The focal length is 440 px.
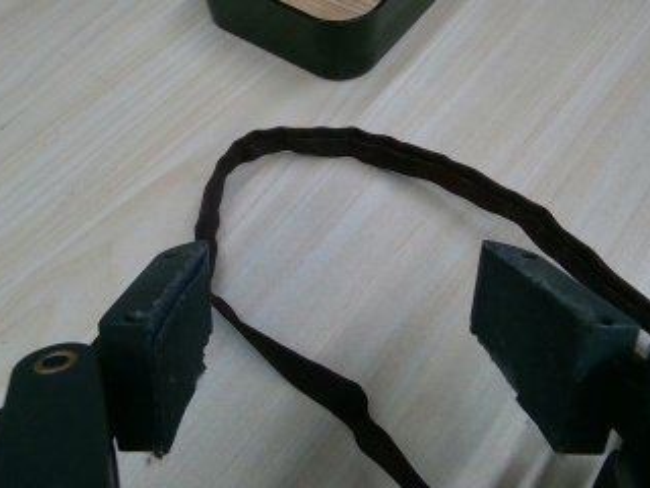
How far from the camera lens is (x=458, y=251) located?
16.0cm

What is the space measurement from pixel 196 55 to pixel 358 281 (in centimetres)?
13.9

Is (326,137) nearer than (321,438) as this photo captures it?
No

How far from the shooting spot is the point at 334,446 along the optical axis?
0.134m

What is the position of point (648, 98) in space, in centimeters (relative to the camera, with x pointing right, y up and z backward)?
(13.2, 5.9, -18.5)

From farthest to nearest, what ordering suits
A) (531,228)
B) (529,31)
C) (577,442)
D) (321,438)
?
(529,31), (531,228), (321,438), (577,442)

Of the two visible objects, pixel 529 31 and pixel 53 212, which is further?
pixel 529 31

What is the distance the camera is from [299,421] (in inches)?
5.41

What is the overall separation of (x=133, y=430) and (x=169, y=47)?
198 millimetres

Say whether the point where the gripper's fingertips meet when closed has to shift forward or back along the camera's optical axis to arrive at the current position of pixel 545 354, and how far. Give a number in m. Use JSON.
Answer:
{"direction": "back", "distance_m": 0.032}

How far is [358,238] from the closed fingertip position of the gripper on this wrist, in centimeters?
5.2

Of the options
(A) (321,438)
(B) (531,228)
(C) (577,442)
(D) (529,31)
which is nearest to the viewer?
(C) (577,442)

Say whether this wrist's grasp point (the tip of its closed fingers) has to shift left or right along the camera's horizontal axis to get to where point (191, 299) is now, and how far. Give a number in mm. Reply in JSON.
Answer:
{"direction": "left", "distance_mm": 30}

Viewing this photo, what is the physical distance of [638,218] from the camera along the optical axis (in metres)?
0.163

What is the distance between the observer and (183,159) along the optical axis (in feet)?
0.602

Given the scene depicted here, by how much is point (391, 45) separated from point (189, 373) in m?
0.175

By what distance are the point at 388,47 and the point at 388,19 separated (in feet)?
0.055

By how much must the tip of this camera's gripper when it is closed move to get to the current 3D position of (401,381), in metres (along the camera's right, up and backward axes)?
(0.019, -0.037, -0.029)

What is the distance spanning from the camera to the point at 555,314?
0.078 m

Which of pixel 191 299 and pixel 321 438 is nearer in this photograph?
pixel 191 299

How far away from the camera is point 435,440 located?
134 millimetres

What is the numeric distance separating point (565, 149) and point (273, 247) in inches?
4.75

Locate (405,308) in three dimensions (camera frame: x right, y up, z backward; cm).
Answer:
(2.7, -2.2, -15.2)

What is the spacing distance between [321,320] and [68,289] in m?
0.096

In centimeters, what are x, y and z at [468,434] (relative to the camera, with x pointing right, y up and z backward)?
(4.3, -5.7, -13.5)

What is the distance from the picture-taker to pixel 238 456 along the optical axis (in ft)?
0.440

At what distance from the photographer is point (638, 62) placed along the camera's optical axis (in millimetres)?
194
